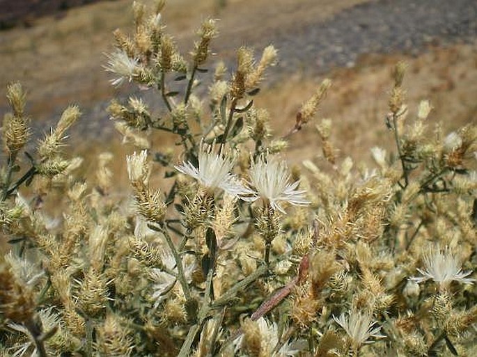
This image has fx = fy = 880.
Give me the longest visible dimension of the spiky seed pod @ column 241, row 72. In centimeters, please. 1.4
What is the maximum extent of the dried seed head @ column 312, row 104? In centimeters, please. 1.9
Is it the dried seed head @ column 312, row 104 or the spiky seed pod @ column 241, row 72 that's closer to the camera? spiky seed pod
Actual length of the centaurea diffusa @ column 215, row 172, please. In centimeters, please. 1.8
How wide does the hand have to open to take the dried seed head @ column 312, row 104? In centimeters, please. 0.4
What does the green stem @ column 176, row 259 measure lengthwise? In centimeters, please. 1.9
The dried seed head @ column 312, row 104 from the centaurea diffusa @ column 215, row 172, distance? In centimeters, please. 8.5
